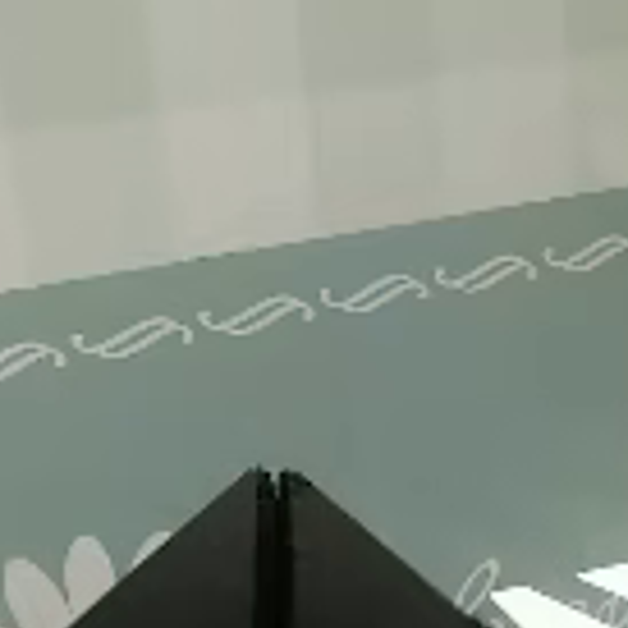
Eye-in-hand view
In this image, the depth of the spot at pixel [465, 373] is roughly 0.327 m.
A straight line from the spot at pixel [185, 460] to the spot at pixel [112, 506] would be 0.024 m long.
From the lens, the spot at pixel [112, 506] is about 0.302 m away.
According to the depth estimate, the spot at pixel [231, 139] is 0.293 m from the camera.
